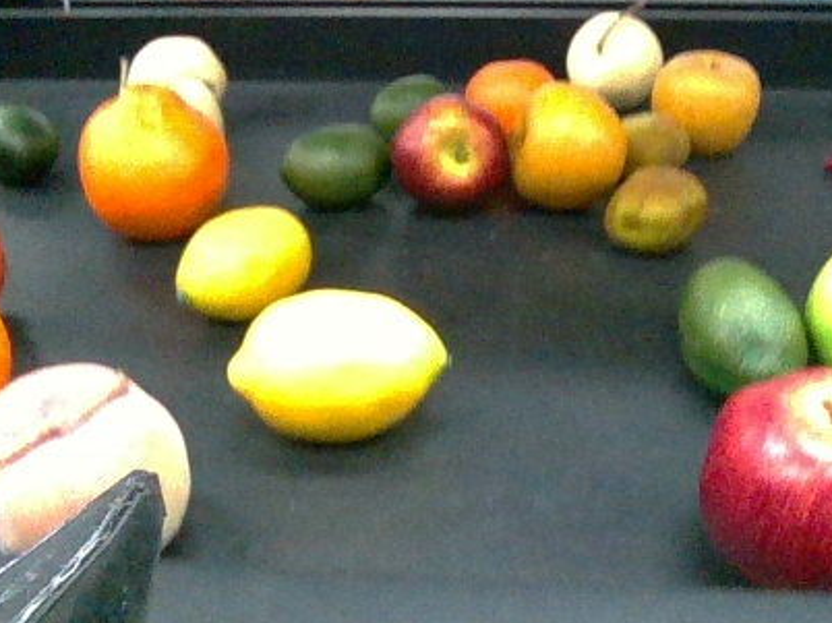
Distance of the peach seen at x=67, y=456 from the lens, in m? 0.270m
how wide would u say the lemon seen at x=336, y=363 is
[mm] 83mm
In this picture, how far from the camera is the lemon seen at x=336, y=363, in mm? 354mm
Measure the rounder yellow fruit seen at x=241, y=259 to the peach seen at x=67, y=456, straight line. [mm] 202mm
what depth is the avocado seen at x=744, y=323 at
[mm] 386mm
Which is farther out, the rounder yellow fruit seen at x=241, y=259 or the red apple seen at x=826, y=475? the rounder yellow fruit
